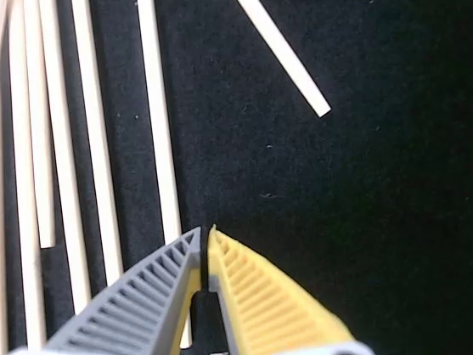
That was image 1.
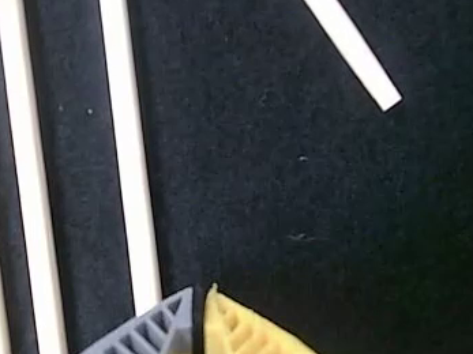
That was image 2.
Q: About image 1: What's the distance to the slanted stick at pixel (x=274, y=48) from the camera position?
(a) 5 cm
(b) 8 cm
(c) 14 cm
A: c
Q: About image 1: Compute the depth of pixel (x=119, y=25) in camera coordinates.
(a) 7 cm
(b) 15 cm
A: b
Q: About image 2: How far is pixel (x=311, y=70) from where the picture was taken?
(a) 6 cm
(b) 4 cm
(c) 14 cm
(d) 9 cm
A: c
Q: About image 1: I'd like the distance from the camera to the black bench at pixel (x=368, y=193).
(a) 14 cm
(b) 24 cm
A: a
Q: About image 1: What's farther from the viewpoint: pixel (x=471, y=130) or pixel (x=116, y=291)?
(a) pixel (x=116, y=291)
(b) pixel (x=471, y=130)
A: b
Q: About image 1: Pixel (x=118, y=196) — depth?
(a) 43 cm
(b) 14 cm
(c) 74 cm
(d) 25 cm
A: b
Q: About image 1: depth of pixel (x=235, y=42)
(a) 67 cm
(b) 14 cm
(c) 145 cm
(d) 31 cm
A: b
